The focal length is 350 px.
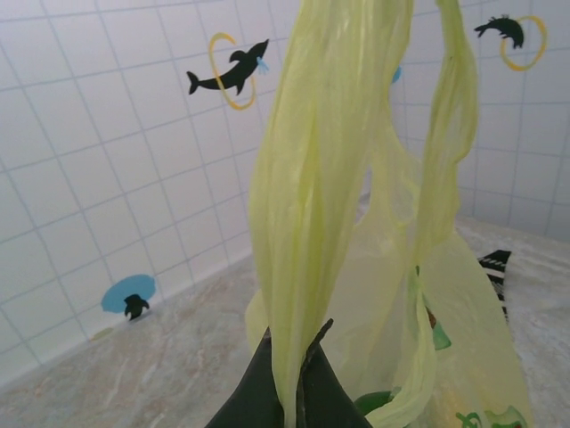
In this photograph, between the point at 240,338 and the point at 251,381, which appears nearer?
the point at 251,381

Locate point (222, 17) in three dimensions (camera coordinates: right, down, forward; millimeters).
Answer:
(-102, -327, 573)

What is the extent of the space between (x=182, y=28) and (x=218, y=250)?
38.5 cm

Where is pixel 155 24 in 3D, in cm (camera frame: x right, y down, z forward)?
(-19.2, -28.6, 51.7)

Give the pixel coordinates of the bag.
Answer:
(312, 178)

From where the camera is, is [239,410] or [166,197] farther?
[166,197]

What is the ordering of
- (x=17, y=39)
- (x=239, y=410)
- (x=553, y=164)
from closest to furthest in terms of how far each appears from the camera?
1. (x=239, y=410)
2. (x=17, y=39)
3. (x=553, y=164)

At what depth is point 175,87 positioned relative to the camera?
21.87 inches

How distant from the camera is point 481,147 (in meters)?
0.677

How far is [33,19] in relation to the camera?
1.426 feet

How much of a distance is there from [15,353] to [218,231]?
35.9cm

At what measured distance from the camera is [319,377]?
0.205 feet

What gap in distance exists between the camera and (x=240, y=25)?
0.594m

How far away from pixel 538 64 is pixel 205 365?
68.1cm

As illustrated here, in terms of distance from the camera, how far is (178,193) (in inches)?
23.68

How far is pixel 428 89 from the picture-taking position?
0.716 meters

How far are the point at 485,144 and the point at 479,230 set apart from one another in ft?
0.573

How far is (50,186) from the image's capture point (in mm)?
487
